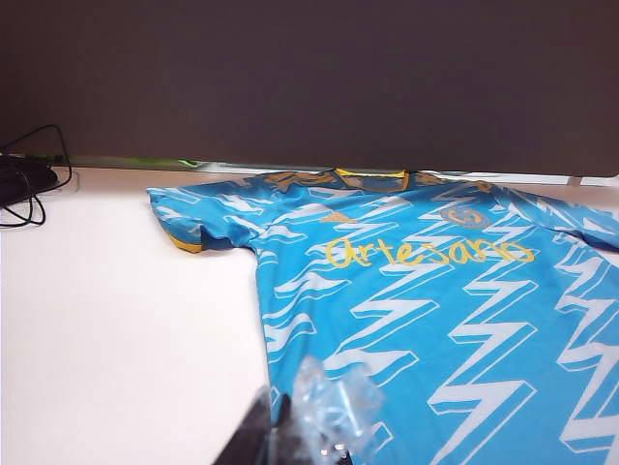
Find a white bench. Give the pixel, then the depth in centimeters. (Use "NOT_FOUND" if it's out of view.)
[116, 320], 38 centimeters
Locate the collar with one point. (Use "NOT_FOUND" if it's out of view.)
[370, 174]
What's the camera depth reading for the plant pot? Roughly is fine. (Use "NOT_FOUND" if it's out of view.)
NOT_FOUND
